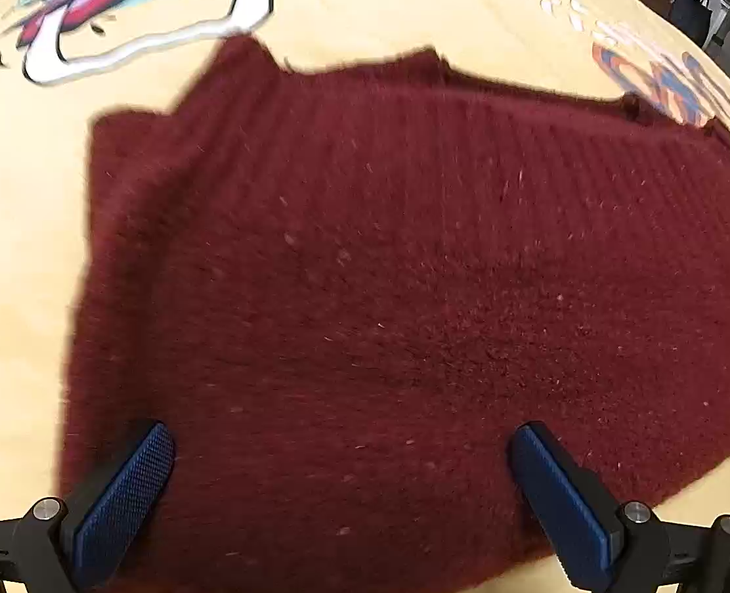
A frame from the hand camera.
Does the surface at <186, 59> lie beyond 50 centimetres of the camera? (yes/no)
No.
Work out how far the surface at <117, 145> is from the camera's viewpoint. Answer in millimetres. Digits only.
138
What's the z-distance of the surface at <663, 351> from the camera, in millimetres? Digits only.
128
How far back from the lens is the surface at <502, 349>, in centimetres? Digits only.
12.3
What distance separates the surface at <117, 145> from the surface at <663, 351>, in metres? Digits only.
0.237
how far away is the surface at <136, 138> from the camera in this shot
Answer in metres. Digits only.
0.138
